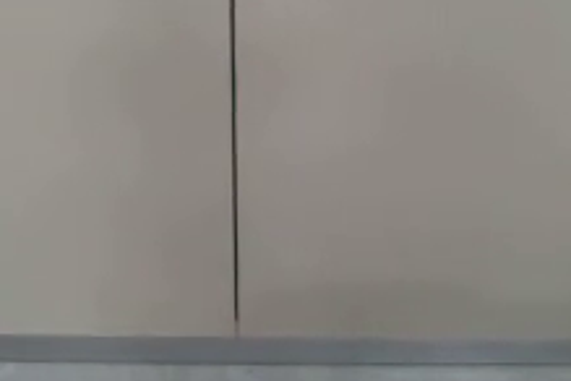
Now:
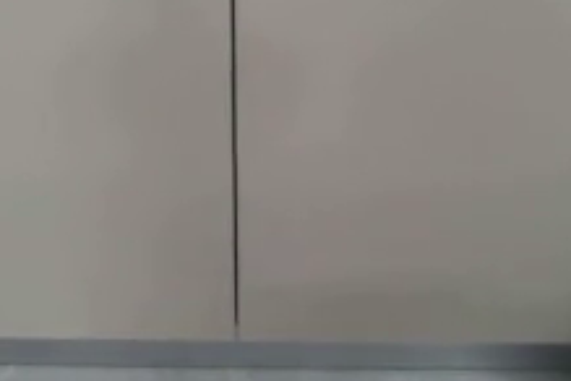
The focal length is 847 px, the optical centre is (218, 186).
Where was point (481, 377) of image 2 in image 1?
[482, 373]
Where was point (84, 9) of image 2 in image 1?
[84, 7]
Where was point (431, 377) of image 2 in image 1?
[432, 374]
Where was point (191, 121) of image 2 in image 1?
[191, 118]
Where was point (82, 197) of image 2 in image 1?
[82, 194]
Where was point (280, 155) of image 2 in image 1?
[280, 152]
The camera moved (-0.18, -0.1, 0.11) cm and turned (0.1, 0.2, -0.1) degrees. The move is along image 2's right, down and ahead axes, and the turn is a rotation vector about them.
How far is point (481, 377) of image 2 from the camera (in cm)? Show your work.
In image 1: (482, 373)
Lens distortion: small
With the camera's turn undone = (482, 373) rotated by (-0.1, -0.2, 0.1) degrees = (479, 375)
Parallax in x = 479 − 481 = -2 px, too small to triangulate
Depth by eye ≈ 85.9 cm
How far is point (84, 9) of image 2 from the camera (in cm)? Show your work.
In image 1: (84, 7)
Lens distortion: small
With the camera's turn undone = (84, 7) rotated by (-0.1, -0.2, 0.1) degrees = (81, 8)
Parallax in x = 81 − 84 = -3 px, too small to triangulate
Depth by eye ≈ 55.0 cm
